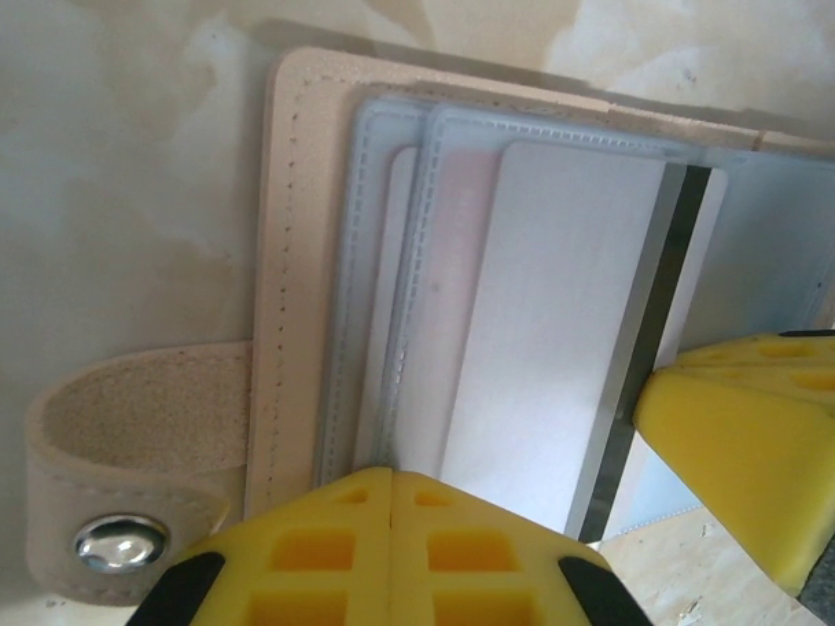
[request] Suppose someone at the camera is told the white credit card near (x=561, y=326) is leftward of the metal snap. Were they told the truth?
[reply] No.
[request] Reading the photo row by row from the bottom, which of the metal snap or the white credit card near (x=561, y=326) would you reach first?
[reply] The metal snap.
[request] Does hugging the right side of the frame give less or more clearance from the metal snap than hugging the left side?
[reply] More.
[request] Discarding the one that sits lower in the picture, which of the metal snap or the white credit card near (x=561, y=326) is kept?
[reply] The white credit card.
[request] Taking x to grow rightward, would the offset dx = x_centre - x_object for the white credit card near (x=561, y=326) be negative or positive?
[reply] Negative.
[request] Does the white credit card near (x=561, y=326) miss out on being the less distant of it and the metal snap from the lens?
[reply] Yes.
